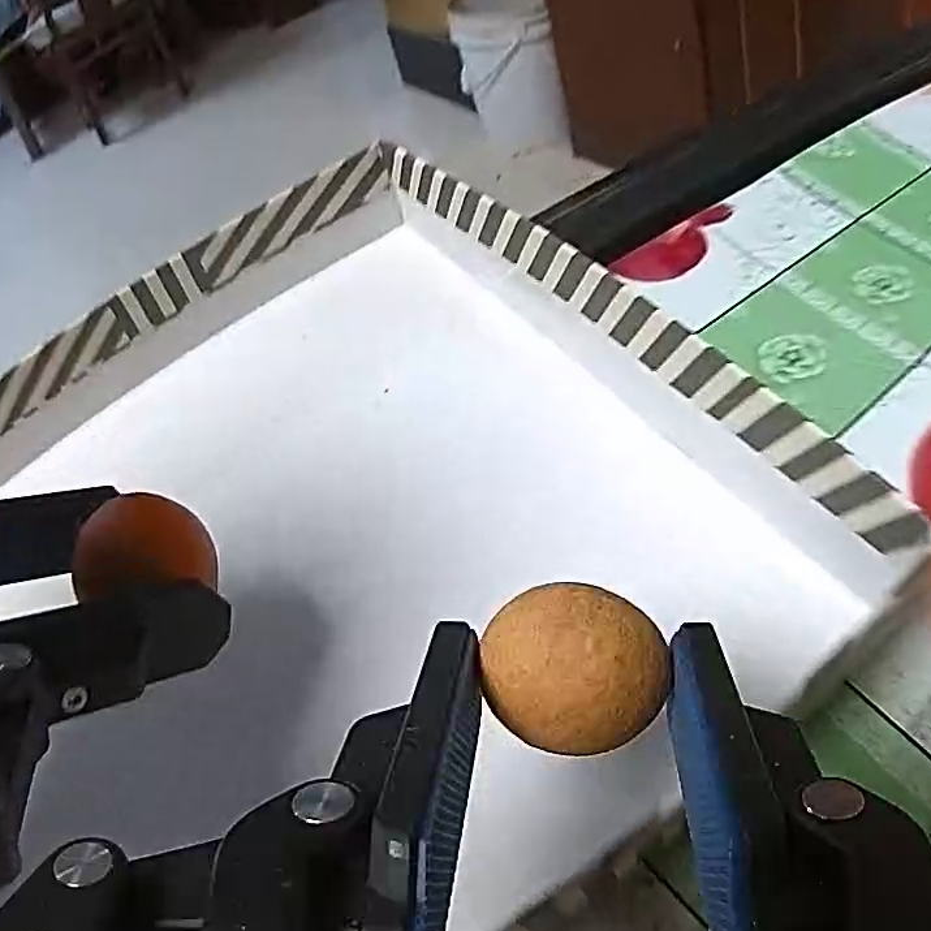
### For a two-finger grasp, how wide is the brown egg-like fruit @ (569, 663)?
0.026 m

